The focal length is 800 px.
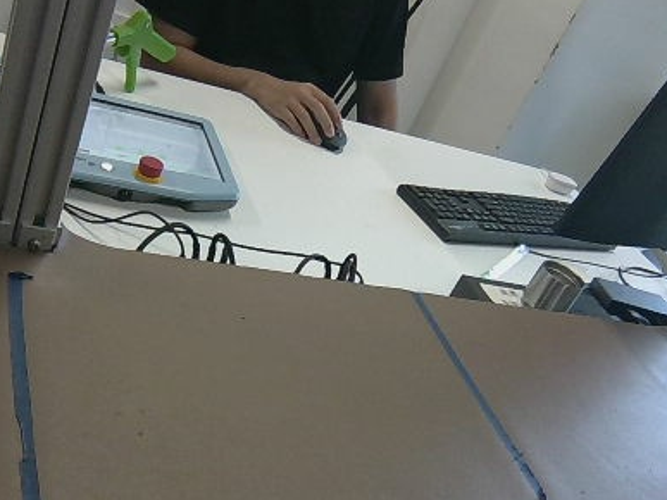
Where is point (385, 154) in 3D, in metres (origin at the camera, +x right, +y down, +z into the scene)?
(0.091, -0.168, 1.446)

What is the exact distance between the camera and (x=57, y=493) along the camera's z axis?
44.6cm

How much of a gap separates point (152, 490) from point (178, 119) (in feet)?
2.435

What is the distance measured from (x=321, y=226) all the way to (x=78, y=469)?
673 millimetres

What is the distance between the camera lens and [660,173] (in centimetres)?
104.8

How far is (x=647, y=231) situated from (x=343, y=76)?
72.2cm

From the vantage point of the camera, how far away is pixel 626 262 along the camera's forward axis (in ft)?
4.854

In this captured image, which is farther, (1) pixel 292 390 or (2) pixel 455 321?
(2) pixel 455 321

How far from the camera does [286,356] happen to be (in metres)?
0.651

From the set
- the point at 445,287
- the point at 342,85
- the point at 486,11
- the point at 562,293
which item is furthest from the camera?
the point at 486,11

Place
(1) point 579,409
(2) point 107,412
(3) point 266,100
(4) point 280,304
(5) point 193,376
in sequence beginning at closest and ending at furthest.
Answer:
(2) point 107,412 < (5) point 193,376 < (4) point 280,304 < (1) point 579,409 < (3) point 266,100

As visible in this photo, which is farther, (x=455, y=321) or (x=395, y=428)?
(x=455, y=321)

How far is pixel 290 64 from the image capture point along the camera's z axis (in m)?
1.545

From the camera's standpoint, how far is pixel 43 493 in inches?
17.42

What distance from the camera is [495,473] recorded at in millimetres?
634

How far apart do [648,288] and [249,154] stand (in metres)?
0.732

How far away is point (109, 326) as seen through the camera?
23.17 inches

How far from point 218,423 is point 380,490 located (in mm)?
125

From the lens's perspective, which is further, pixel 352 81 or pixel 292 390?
pixel 352 81

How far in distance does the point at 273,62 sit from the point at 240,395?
3.451ft

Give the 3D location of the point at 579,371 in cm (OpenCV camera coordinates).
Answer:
(25.5, 12.6, 83.8)

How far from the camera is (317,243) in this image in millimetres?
1056

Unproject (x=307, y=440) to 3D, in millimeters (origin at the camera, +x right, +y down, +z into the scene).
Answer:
(-19, 139, 575)
